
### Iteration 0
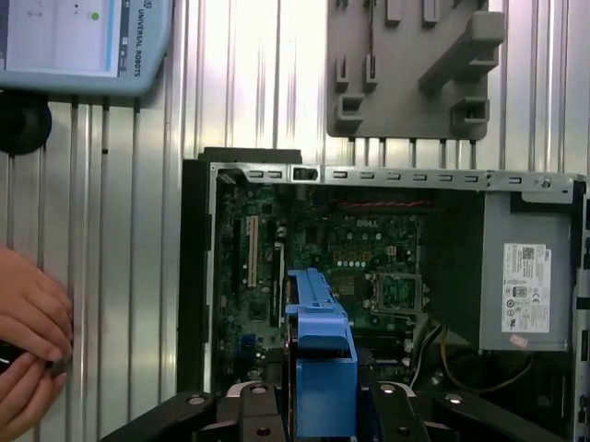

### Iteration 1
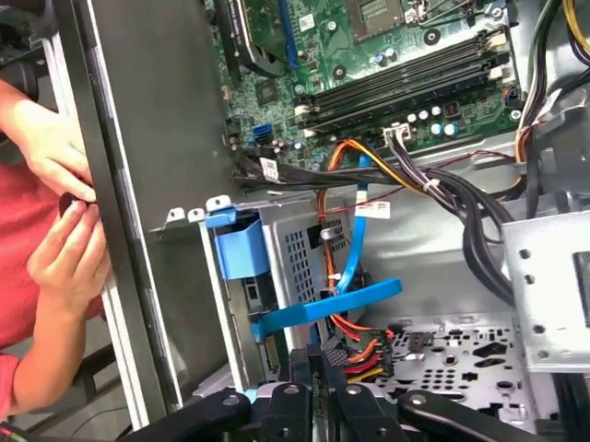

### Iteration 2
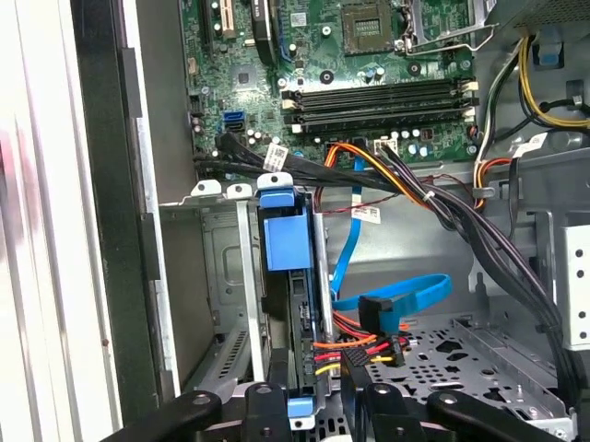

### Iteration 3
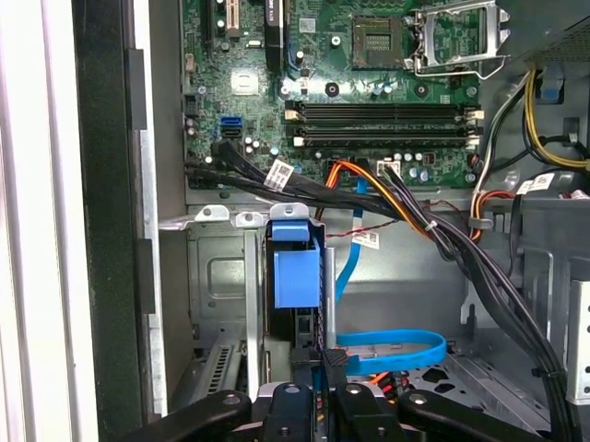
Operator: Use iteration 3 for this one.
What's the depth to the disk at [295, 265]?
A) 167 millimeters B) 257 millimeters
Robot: A
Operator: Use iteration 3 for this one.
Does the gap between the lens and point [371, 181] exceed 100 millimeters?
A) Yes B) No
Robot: A
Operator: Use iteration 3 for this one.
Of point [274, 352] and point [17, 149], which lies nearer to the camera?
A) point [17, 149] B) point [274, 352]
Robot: B
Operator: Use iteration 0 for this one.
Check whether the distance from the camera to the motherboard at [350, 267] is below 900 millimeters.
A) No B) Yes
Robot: B
